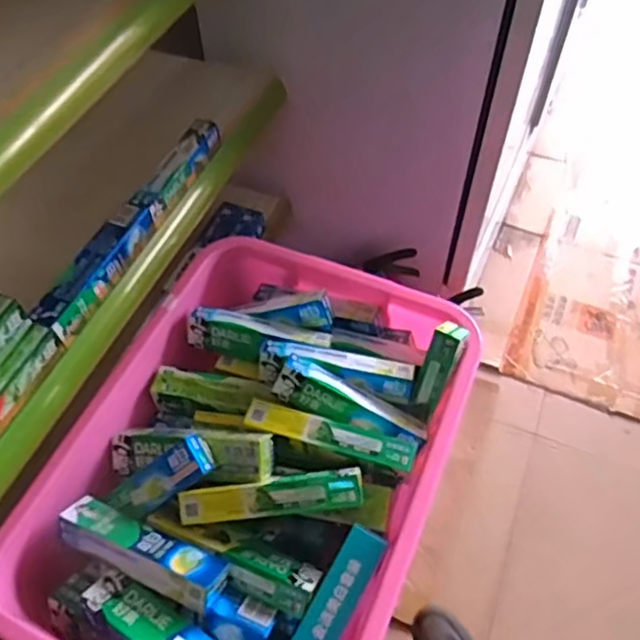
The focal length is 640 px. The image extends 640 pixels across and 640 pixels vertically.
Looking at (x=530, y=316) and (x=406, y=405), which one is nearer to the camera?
(x=406, y=405)

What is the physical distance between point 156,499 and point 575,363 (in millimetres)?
1270

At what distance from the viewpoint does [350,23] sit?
1.294m

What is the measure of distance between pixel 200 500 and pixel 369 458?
7.46 inches

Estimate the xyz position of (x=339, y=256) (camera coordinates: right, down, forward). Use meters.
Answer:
(0.046, -0.151, 1.517)

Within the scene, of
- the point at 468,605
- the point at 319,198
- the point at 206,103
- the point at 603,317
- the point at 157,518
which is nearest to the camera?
the point at 157,518

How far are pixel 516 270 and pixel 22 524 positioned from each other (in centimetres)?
155.3

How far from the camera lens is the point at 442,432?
73.6 centimetres

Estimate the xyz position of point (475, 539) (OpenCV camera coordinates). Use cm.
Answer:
(34.2, 48.2, 142.9)

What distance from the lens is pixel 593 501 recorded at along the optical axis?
1490mm

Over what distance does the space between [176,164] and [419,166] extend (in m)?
0.634

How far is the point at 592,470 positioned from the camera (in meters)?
1.513

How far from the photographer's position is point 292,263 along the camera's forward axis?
2.912ft

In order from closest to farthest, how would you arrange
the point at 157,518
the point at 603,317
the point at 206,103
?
1. the point at 157,518
2. the point at 206,103
3. the point at 603,317

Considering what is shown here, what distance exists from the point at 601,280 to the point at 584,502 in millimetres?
682

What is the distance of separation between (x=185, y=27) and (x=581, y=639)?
56.39 inches

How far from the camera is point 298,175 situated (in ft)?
4.925

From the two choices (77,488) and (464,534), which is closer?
(77,488)

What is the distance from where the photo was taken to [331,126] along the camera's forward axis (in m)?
1.415

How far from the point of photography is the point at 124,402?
802mm

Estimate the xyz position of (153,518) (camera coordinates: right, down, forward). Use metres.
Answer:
(-0.183, 0.218, 0.712)

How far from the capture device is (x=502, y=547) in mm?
1432

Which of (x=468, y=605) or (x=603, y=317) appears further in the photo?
(x=603, y=317)
